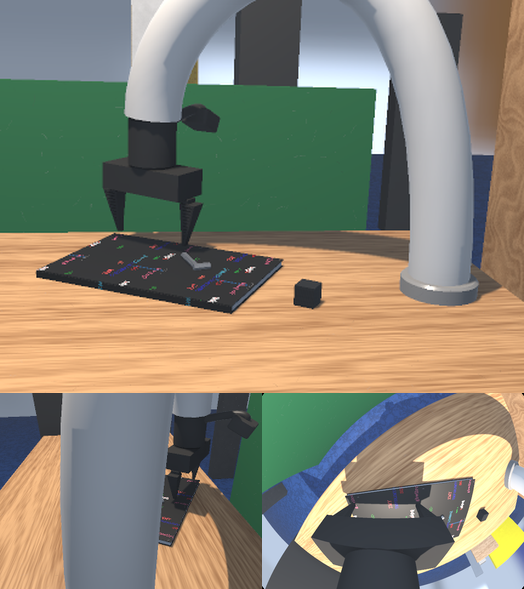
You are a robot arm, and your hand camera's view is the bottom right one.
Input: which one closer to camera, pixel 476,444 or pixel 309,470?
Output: pixel 476,444
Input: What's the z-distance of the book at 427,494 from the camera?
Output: 16.4 cm
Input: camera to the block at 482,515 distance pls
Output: 18.1 cm
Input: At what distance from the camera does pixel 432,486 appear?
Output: 15.8 cm
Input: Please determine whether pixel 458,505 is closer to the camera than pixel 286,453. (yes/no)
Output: yes
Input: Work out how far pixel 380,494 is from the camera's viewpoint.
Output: 16.4 cm
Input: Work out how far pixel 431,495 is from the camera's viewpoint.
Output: 16.6 cm
